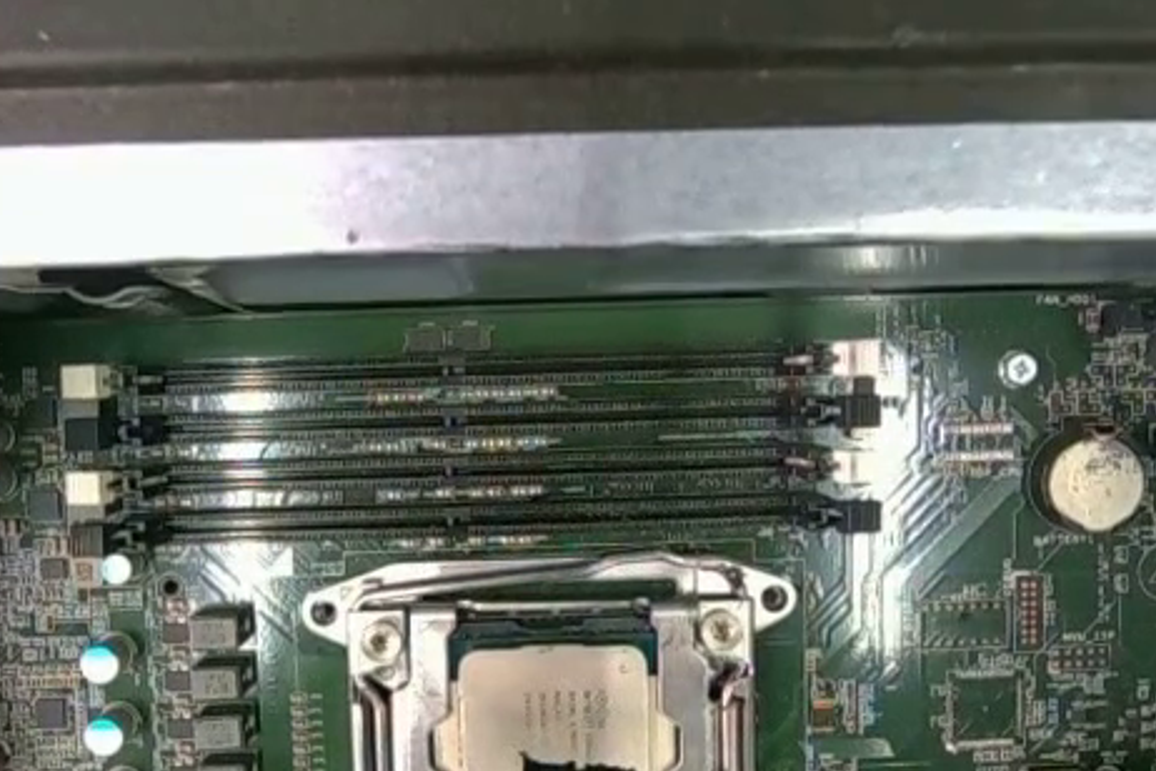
Locate the cpu with one point. -> (561, 724)
Does the round coin battery have a width larger than 5 centimeters? -> No
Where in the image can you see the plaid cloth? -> I don't see the plaid cloth anywhere in the frame.
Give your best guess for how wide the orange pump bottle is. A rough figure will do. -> I can't tell, because I don't see any orange pump bottle.
